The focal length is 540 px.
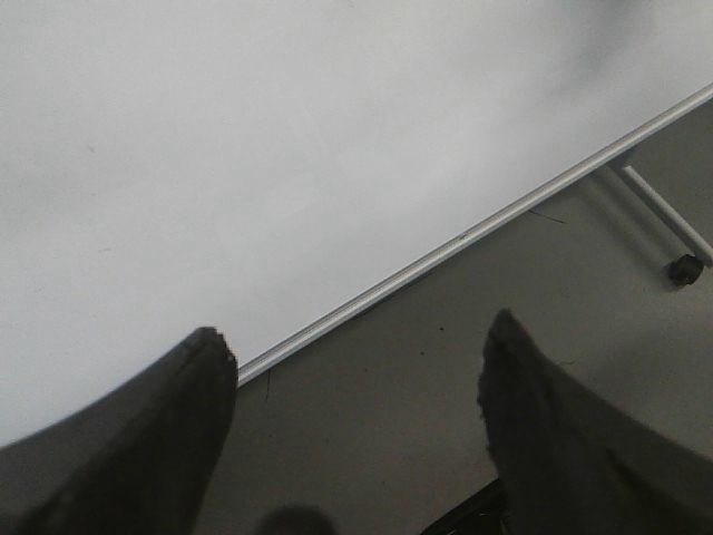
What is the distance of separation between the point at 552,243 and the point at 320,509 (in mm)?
743

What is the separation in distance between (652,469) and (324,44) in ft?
1.124

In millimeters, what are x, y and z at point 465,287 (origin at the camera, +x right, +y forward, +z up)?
(237, 1202, -97)

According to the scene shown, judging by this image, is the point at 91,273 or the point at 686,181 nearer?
the point at 91,273

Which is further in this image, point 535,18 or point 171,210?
point 535,18

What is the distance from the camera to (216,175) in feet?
1.224

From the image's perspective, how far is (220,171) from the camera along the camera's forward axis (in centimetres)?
37.3

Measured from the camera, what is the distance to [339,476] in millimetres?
1050

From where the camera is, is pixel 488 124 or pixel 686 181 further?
pixel 686 181

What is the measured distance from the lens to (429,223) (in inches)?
19.12

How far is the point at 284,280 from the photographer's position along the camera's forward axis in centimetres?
44.3

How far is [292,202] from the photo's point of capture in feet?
1.346

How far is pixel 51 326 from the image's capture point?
37.1cm

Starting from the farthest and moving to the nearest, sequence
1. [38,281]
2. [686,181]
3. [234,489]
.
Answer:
[686,181] > [234,489] > [38,281]

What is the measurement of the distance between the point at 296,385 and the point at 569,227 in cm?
70.5

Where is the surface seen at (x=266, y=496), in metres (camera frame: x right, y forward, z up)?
(-0.171, 1.037, -0.478)

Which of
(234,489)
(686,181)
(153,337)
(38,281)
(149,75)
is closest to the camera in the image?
(149,75)

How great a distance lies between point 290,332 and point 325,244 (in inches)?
3.50

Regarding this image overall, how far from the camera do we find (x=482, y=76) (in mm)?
435

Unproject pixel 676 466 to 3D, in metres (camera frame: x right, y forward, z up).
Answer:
(0.040, 0.070, -0.028)

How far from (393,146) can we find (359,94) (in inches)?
2.12

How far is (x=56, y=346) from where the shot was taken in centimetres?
38.0

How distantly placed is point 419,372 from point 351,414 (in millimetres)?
162
